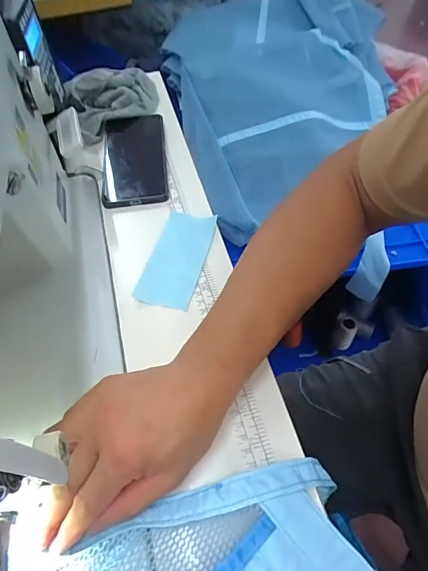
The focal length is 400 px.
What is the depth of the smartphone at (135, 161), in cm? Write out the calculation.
Edges: (135, 117), (135, 205)
Real size across the view ~ 11.2 cm
Apparent size = 205 - 117 = 88 px
Depth = focal length * real size / apparent size = 400 * 11.2 / 88 = 50.9 cm
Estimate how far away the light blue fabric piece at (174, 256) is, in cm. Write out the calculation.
Edges: (192, 215), (157, 306)
Real size across the view ~ 10.1 cm
Apparent size = sqrt((192 - 157)**2 + (306 - 215)**2) = 97 px
Depth = focal length * real size / apparent size = 400 * 10.1 / 97 = 41.6 cm
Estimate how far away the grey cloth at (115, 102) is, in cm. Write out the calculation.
Edges: (79, 122), (155, 85)
Real size across the view ~ 11.7 cm
Apparent size = sqrt((155 - 79)**2 + (122 - 85)**2) = 85 px
Depth = focal length * real size / apparent size = 400 * 11.7 / 85 = 55.1 cm
